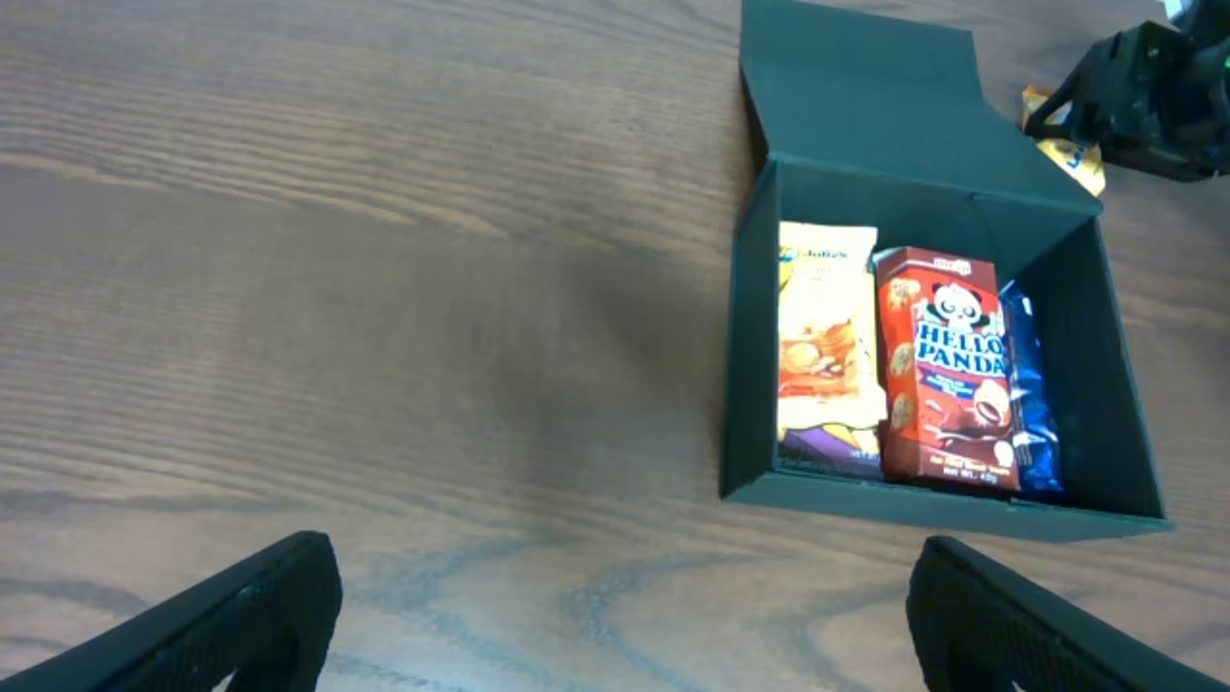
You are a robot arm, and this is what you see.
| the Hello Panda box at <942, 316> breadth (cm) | 6.7 |
